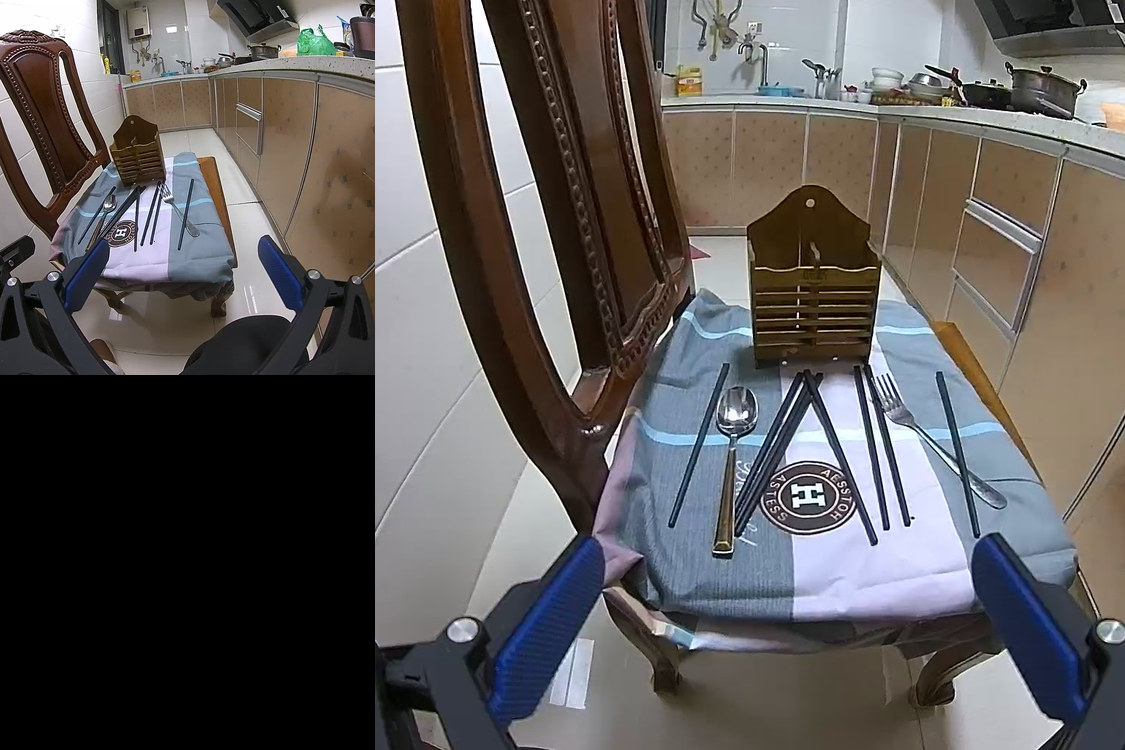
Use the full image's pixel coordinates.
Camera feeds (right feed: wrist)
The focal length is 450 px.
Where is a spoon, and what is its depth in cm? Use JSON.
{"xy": [735, 449], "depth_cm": 40.6}
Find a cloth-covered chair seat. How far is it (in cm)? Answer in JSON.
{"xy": [859, 573], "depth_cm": 30.2}
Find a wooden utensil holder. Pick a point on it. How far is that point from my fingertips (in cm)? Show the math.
Where the fingertips would meet: at (786, 525), depth ≈ 13.1 cm
Wooden utensil holder: at (811, 277), depth ≈ 45.4 cm
Forward = object depth − fingertip depth = 45.4 − 13.1 = 32.3 cm
Right of the fingertips ≈ 2.6 cm
Down from the fingertips ≈ -17.0 cm
Straight-line distance = √(forward² + right² + down²) = √(32.3² + 2.6² + (-17.0)²) = 36.6 cm
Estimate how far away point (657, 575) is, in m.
0.291
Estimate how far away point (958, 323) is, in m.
1.279
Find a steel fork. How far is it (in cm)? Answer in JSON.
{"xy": [922, 434], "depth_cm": 42.4}
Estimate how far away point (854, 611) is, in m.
0.283
